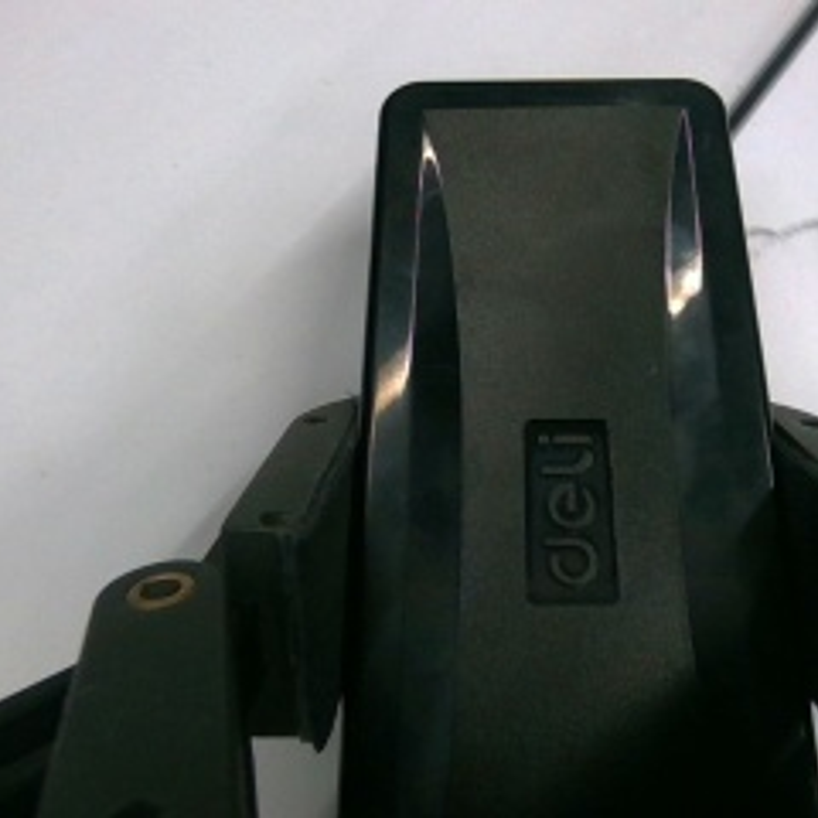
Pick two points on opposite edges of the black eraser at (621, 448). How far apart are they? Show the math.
True size: about 4.4 cm
Opposite edges: (366, 448), (765, 448)
Size in the image = 765 - 366 = 399 px
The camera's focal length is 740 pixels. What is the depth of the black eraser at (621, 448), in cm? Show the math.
Depth = focal length * true size / size in the image = 740 * 4.4 / 399 = 8.2 cm
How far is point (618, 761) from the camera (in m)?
0.070
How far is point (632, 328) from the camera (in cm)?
8.5
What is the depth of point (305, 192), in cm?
14.5
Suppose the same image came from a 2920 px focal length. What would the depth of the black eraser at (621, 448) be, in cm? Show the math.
Depth = focal length * true size / size in the image = 2920 * 4.4 / 399 = 32.2 cm
